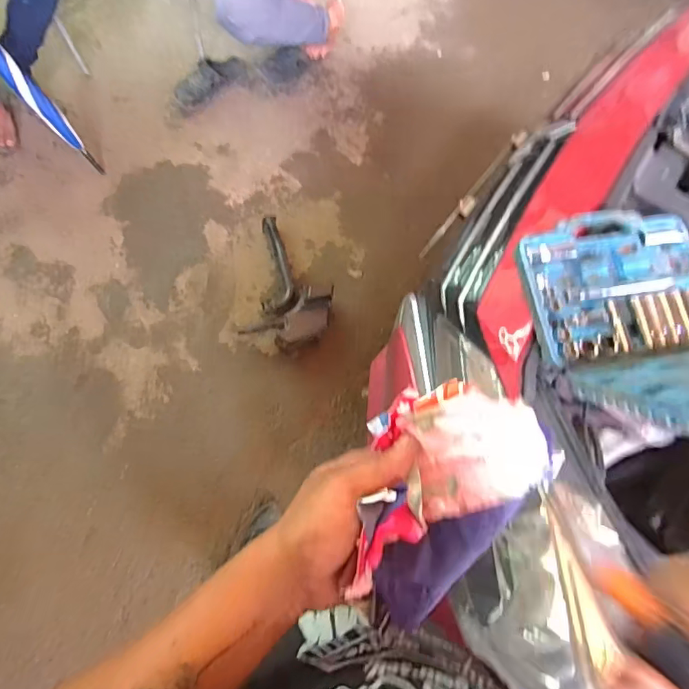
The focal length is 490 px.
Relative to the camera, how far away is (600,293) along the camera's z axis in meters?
0.648

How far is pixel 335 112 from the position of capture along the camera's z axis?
1646 mm

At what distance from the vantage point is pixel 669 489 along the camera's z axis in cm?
78.2

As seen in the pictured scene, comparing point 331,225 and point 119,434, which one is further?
point 331,225

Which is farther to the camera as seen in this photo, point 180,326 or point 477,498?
point 180,326

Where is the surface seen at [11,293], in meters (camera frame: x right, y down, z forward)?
(-0.986, -0.152, 1.344)

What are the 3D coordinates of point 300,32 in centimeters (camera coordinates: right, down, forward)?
(-13.7, -93.3, 141.1)

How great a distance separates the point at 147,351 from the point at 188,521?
0.479m

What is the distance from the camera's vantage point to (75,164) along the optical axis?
4.848 ft

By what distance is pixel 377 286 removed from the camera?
1471 millimetres

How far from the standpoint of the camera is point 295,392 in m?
1.376

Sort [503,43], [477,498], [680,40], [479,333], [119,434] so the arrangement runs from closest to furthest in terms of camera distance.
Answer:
[477,498]
[479,333]
[119,434]
[503,43]
[680,40]

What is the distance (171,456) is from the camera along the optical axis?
129.8 centimetres

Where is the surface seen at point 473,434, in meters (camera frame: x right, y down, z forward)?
(0.081, 0.058, 0.328)

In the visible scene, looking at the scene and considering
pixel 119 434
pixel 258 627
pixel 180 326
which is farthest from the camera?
pixel 180 326

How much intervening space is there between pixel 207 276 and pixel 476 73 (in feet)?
4.043

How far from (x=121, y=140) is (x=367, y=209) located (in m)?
0.850

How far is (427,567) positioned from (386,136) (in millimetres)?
1597

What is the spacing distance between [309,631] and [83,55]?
75.12 inches

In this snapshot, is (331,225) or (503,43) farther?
(503,43)

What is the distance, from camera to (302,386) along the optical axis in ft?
4.540

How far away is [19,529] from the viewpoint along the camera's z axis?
3.846 ft

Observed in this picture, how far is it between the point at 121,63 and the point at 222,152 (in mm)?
532
